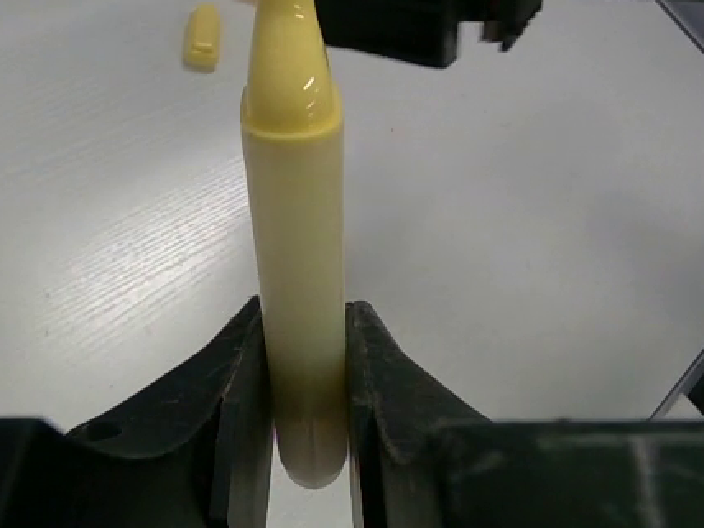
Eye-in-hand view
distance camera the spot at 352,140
Approximately 0.477 m.
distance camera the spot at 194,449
Approximately 0.063 m.
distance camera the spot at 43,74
Approximately 0.411 m.
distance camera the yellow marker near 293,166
Approximately 0.088 m.
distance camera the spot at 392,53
Approximately 0.263 m.
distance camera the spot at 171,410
Approximately 0.083 m.
